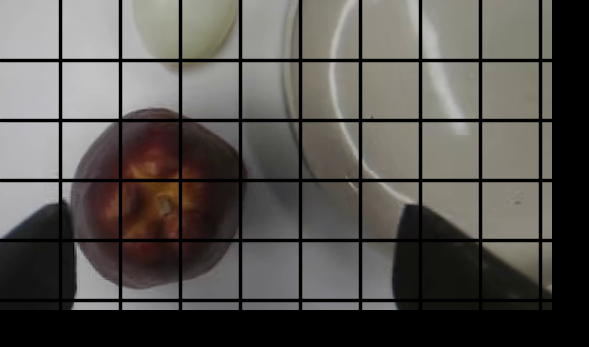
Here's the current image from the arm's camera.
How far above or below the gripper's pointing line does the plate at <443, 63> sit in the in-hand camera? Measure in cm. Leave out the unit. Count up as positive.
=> +0.3
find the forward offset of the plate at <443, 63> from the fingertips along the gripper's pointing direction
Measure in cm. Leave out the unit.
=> 13.6
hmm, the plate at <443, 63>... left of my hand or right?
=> right
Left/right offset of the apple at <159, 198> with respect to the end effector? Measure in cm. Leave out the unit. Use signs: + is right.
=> -2.2
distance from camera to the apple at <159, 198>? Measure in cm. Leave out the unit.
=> 16.2
